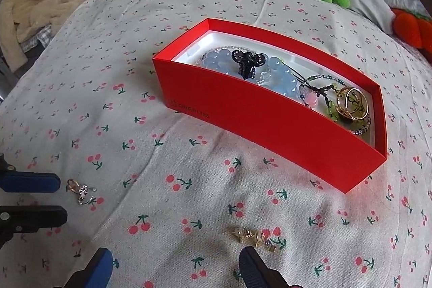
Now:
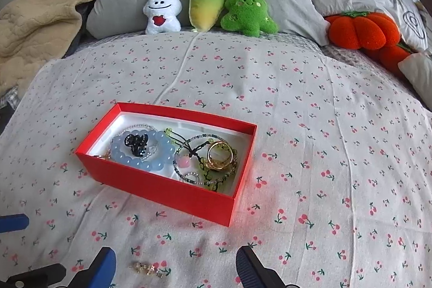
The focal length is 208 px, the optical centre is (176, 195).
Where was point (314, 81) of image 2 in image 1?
[395, 64]
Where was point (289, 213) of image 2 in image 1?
[395, 192]
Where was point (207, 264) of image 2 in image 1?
[329, 238]
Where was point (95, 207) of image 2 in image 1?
[173, 141]
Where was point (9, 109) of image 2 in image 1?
[39, 49]
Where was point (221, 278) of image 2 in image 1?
[342, 258]
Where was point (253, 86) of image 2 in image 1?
[344, 48]
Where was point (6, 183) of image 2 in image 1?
[31, 113]
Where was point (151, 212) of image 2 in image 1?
[258, 158]
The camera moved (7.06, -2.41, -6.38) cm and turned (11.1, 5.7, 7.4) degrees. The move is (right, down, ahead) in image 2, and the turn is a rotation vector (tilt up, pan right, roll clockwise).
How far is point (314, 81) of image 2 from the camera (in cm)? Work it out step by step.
Same point in image 1: (395, 64)
Lens distortion: too large to triangulate
Depth ≈ 27.7 cm
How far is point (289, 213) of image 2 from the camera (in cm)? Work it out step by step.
Same point in image 1: (395, 192)
Lens distortion: too large to triangulate
Depth ≈ 19.1 cm
